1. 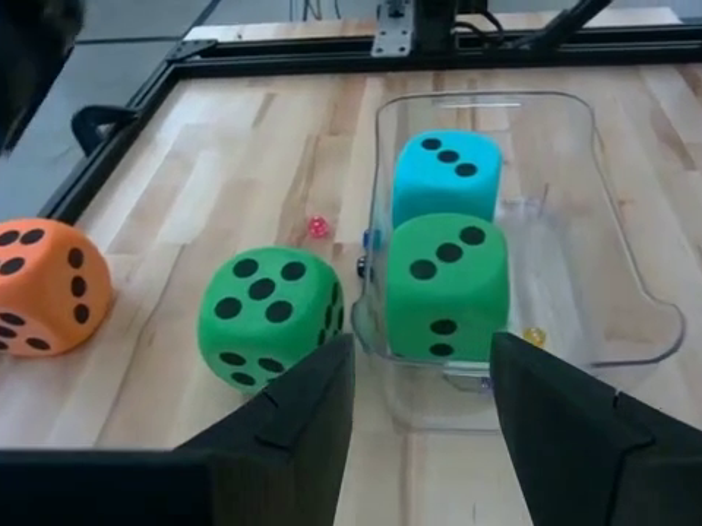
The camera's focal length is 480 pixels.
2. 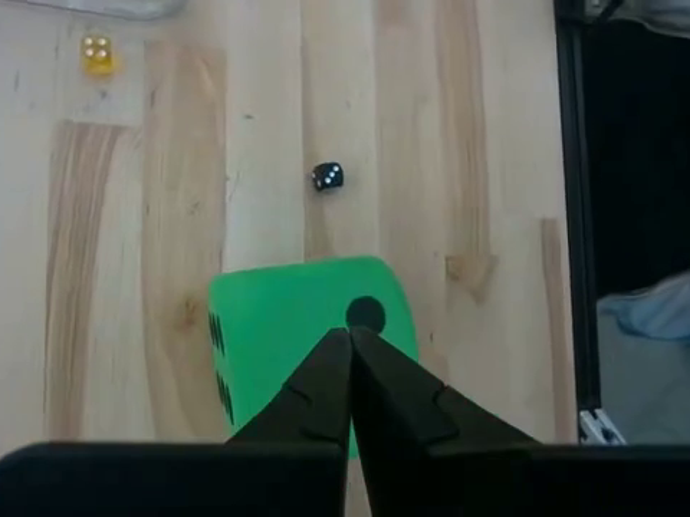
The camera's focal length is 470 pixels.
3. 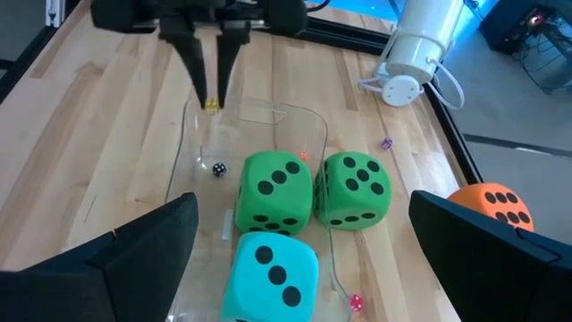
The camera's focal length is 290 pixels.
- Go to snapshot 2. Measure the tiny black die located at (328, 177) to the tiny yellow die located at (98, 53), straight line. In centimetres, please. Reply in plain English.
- A string stretched from the tiny black die located at (328, 177) to the tiny yellow die located at (98, 53) would measure 13.5 centimetres.
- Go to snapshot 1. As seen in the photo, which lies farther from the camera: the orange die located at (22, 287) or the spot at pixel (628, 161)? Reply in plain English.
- Of the two, the orange die located at (22, 287) and the spot at pixel (628, 161), the farther is the spot at pixel (628, 161).
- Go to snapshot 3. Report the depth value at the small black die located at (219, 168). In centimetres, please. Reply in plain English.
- The small black die located at (219, 168) has a depth from the camera of 39.0 centimetres.
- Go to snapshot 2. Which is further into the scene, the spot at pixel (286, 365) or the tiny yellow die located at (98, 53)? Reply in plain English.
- As for the spot at pixel (286, 365) and the tiny yellow die located at (98, 53), the farther away is the tiny yellow die located at (98, 53).
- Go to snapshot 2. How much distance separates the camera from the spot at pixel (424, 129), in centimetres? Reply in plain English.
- The spot at pixel (424, 129) lies at roughly 29.4 centimetres from the camera.
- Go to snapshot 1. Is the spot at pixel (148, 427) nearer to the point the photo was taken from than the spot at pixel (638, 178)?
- yep
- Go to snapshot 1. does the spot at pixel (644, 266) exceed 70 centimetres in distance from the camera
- nope
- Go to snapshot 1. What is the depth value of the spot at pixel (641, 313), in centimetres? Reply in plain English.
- Measured from the camera, the spot at pixel (641, 313) is 34.6 centimetres away.
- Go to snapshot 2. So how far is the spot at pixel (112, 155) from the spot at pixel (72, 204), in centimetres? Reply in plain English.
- The distance from the spot at pixel (112, 155) to the spot at pixel (72, 204) is 3.2 centimetres.
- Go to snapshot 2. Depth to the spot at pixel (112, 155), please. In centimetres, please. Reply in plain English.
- The spot at pixel (112, 155) sits 22.8 centimetres from the camera.
